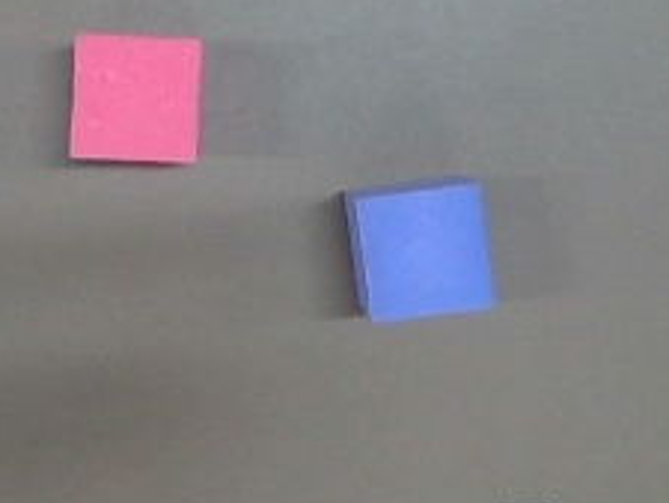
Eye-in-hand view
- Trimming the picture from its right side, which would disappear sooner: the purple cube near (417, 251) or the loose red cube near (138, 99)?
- the purple cube
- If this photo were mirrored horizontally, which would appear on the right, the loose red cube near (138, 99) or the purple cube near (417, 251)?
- the loose red cube
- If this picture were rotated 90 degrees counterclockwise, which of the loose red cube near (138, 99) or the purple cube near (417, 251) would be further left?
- the loose red cube
